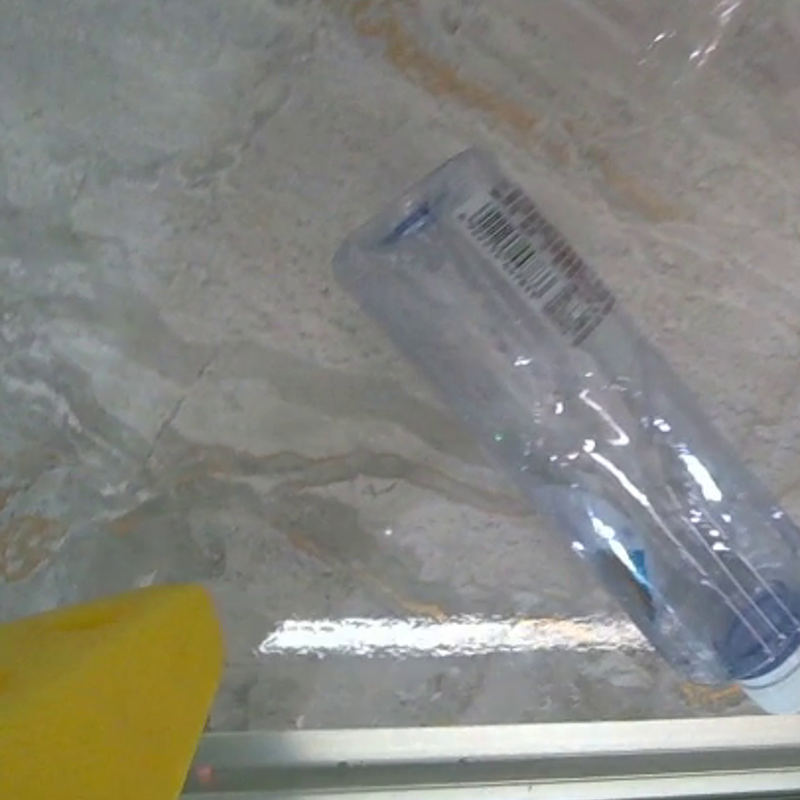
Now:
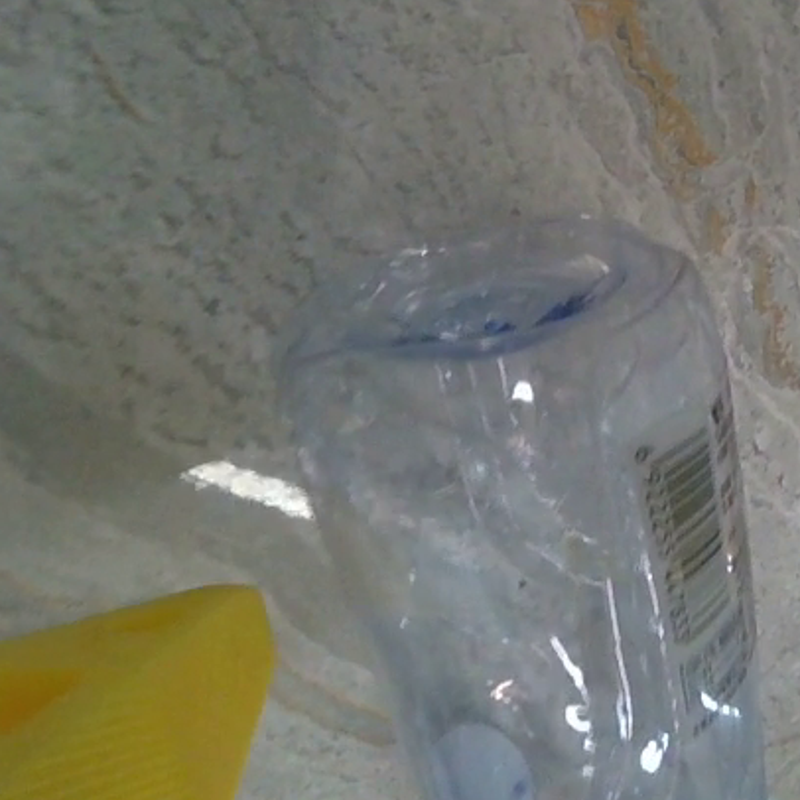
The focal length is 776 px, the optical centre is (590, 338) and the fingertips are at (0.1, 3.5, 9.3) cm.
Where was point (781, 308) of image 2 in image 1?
[631, 177]
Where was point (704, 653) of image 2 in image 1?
[554, 303]
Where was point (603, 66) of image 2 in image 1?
[451, 106]
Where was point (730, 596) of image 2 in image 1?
[558, 277]
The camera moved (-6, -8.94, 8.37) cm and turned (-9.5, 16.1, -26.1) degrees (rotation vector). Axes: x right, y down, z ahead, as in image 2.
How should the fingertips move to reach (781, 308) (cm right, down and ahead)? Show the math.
Same point in image 1: (631, 177)
Lens distortion: small
With the camera's turn undone = (631, 177) rotated by (9.5, -16.1, 26.1) degrees = (516, 24)
Shift in y = 24 - 308 = -284 px
Pixels from centre = 24 - 338 = -314 px
Depth = (focal length · move down - pixels from centre · move ahead) / shift = (776 · (-8.94) - (-314) · 8.37) / (-284) = (-6937.44 - (-2628.18)) / (-284) = -4309.26 / (-284) = 15.2 cm
Right of the camera = (x - centre x) · depth / focal length = (781 - 590) · 15.2 / 776 = 3.7 cm
Down from the camera = (y - centre y) · depth / focal length = (308 - 338) · 15.2 / 776 = -0.6 cm
Offset = (right, down, depth) - fingertips = (3.7, -0.6, 15.2) - (0.1, 3.5, 9.3) = (3.6, -4.1, 5.9) cm
If I closed now, would that point be between the fingertips? no
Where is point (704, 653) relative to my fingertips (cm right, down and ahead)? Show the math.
Same point in image 1: (554, 303)
Lens distortion: small
With the camera's turn undone = (554, 303) rotated by (9.5, -16.1, 26.1) degrees = (382, 106)
Shift in y = 106 - 653 = -547 px
Pixels from centre = 106 - 338 = -232 px
Depth = (focal length · move down - pixels from centre · move ahead) / shift = (776 · (-8.94) - (-232) · 8.37) / (-547) = (-6937.44 - (-1941.84)) / (-547) = -4995.6 / (-547) = 9.1 cm
Right of the camera = (x - centre x) · depth / focal length = (704 - 590) · 9.1 / 776 = 1.3 cm
Down from the camera = (y - centre y) · depth / focal length = (653 - 338) · 9.1 / 776 = 3.7 cm
Offset = (right, down, depth) - fingertips = (1.3, 3.7, 9.1) - (0.1, 3.5, 9.3) = (1.2, 0.2, -0.2) cm
If I closed now, would that point be between the fingertips? yes
